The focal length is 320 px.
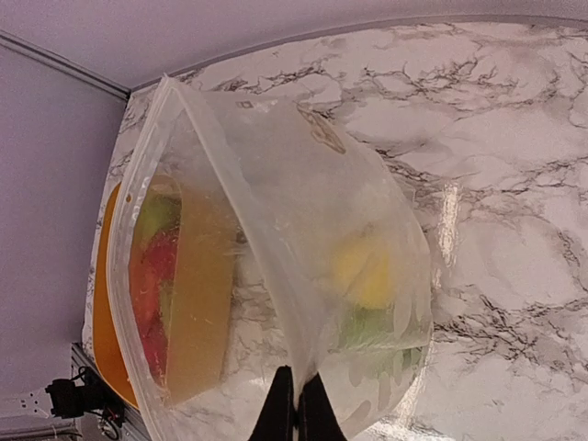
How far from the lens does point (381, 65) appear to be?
36.6 centimetres

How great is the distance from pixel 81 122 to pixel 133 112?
169 mm

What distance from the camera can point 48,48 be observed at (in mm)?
549

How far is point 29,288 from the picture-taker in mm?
606

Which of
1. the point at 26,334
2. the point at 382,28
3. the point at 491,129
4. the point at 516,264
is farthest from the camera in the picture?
the point at 26,334

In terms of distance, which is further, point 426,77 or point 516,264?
point 426,77

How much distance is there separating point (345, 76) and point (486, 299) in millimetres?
322

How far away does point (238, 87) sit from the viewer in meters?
0.499

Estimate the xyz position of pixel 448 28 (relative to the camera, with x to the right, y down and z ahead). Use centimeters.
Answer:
(21.0, -24.4, 32.2)

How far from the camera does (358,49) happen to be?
38.9cm

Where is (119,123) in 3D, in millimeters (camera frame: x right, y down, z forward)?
(-478, -271, 798)

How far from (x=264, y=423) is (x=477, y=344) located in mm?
286

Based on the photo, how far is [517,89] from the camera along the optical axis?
0.270 meters

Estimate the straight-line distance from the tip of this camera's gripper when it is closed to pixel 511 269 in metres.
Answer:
0.272

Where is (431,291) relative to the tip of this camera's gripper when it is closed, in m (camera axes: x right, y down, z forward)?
(0.146, 0.023, 0.201)

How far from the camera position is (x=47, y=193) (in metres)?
0.644

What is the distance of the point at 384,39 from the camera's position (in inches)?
14.58

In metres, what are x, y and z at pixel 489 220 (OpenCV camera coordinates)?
(0.204, 0.003, 0.275)

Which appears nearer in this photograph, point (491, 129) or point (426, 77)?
point (491, 129)

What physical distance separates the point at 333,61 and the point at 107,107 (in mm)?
678

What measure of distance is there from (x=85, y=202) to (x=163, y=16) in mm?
530

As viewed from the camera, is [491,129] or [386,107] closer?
[491,129]

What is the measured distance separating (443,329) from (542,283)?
11.3 centimetres

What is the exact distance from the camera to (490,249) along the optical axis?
0.884ft

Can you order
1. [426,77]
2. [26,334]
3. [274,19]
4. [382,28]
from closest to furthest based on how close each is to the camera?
[426,77]
[382,28]
[274,19]
[26,334]

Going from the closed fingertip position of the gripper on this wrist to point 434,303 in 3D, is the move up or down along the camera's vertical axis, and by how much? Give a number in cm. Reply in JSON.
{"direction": "down", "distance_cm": 3.5}

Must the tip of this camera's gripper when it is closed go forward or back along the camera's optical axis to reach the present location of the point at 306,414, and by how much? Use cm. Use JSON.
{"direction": "back", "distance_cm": 2.7}
